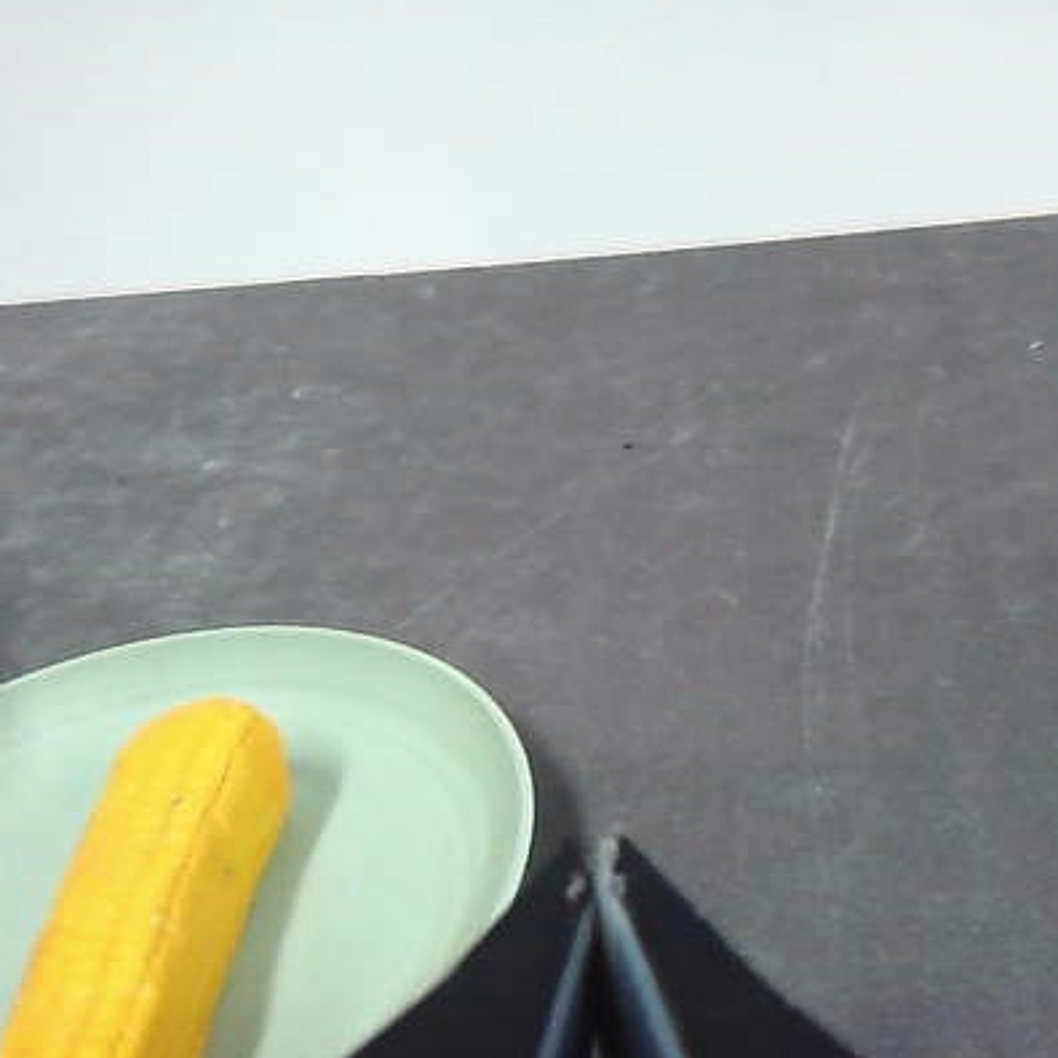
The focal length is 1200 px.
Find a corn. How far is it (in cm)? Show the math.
Position in the image: (124, 987)
Edge pixels: (61, 885), (234, 950)
Size in pixels = √((234 - 61)² + (950 - 885)²) = 185 px
Actual size ≈ 4.0 cm
Distance from the camera = focal length · actual size / size in pixels = 1200 · 4.0 / 185 = 25.9 cm
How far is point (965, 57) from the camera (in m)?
0.682
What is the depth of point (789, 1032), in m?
0.089
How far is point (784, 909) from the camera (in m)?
0.288
